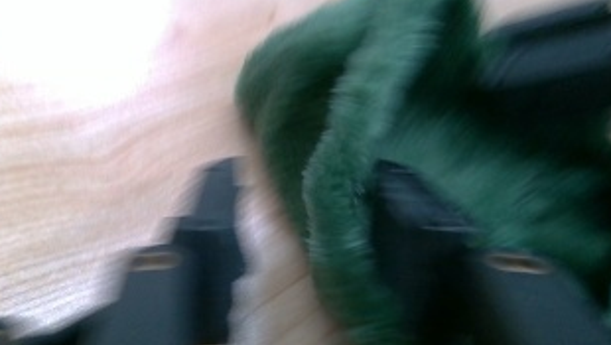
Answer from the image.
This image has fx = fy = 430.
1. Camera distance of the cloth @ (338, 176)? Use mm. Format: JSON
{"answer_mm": 92}
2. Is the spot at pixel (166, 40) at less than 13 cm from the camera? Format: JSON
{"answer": false}
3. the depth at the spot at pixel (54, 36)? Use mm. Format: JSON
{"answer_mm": 145}
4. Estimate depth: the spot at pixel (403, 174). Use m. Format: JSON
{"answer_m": 0.093}
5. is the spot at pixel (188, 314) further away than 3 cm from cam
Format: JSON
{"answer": true}
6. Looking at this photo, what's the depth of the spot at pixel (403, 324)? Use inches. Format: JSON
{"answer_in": 3.3}
